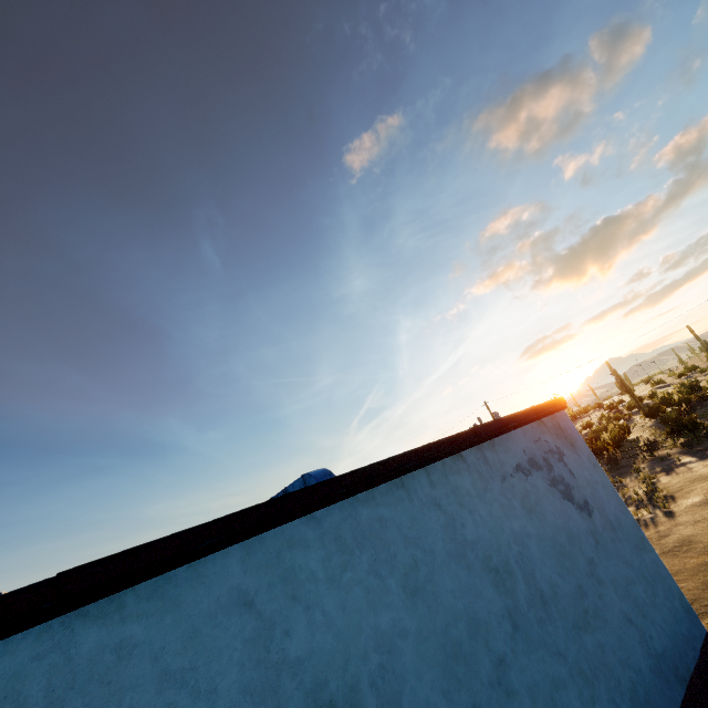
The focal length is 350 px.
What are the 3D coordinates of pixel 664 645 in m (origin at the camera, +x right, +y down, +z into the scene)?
(4.56, 4.29, 5.21)

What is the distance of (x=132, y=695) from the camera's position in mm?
2471

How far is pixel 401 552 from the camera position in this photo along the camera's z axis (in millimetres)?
3979

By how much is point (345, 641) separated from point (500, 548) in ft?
8.09

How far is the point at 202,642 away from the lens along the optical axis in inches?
110

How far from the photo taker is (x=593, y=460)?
270 inches

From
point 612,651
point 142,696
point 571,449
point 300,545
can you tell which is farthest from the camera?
point 571,449

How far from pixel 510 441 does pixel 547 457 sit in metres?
0.87

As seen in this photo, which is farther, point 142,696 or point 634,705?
point 634,705

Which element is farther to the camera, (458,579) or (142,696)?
(458,579)

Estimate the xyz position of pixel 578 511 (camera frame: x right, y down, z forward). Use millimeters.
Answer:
(3698, 2602, 5844)

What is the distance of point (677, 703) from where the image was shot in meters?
4.77

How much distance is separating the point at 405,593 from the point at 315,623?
41.2 inches

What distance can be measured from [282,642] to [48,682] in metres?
1.60

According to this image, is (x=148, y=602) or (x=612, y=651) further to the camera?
(x=612, y=651)

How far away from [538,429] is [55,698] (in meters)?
6.84

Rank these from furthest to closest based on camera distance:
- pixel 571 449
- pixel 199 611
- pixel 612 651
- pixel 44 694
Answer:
pixel 571 449, pixel 612 651, pixel 199 611, pixel 44 694

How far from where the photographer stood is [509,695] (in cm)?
373

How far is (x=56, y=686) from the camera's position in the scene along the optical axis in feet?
7.65

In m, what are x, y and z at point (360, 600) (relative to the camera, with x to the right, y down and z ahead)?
(0.06, 2.44, 3.51)

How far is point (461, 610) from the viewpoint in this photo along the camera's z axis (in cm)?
397

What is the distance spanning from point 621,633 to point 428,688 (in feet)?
11.3

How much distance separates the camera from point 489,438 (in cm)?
564
